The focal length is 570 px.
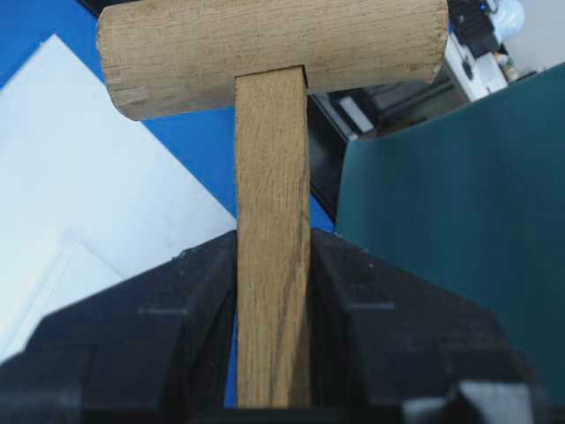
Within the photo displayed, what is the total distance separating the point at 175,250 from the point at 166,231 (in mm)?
16

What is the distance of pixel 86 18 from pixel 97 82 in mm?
61

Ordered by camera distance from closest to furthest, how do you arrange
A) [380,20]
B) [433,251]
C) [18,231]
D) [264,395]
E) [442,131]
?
[264,395] → [380,20] → [18,231] → [433,251] → [442,131]

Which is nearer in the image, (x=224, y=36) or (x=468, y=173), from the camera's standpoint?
(x=224, y=36)

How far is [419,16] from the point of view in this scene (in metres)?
0.14

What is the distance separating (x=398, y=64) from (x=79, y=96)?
1.048 feet

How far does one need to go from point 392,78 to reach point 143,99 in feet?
0.22

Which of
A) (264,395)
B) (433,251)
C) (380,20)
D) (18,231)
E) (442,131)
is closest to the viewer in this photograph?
(264,395)

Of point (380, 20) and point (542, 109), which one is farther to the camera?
point (542, 109)

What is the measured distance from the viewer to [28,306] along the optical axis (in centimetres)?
31.0

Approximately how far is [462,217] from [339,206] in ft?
0.52

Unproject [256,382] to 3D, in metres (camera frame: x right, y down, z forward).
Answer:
(-0.005, 0.035, 0.125)

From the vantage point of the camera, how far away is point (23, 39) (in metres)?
0.39

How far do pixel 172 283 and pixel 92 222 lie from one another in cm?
30.4

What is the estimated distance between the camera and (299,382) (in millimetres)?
123

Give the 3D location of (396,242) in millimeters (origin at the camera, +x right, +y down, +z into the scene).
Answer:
(116, 22, 564)

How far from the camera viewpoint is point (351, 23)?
0.15 m

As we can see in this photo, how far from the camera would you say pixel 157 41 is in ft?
0.50

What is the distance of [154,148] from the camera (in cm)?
46.2

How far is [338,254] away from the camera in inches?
4.62

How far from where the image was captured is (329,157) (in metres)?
0.72

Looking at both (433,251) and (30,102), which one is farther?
(433,251)

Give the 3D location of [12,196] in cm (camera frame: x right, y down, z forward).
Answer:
(-15.7, -1.4, 33.9)
